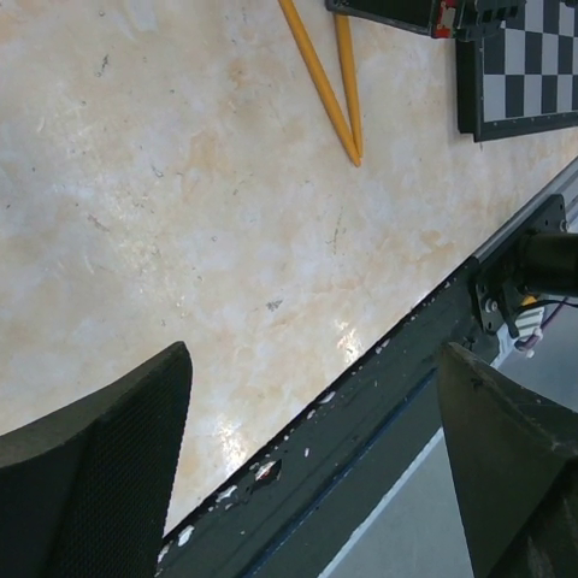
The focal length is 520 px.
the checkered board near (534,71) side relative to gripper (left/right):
right
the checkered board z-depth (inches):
18.5
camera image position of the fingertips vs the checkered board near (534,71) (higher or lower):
lower
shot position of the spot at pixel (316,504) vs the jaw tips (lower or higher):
lower
